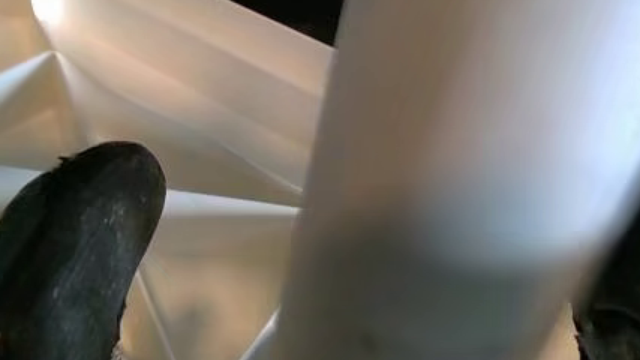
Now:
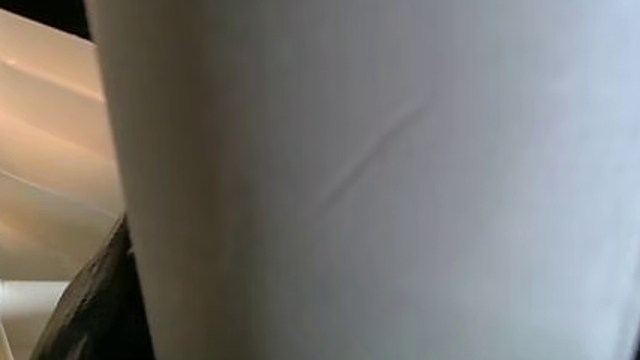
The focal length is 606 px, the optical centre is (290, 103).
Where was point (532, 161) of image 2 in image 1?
out of view
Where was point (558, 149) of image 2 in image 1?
out of view
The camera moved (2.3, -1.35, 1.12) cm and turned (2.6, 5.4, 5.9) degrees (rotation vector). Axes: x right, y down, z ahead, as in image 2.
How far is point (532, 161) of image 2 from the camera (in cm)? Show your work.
In image 1: out of view, so can't triangulate
Depth by eye ≈ 5.0 cm
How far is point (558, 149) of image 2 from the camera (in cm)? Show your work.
In image 1: out of view, so can't triangulate
Depth by eye ≈ 5.0 cm
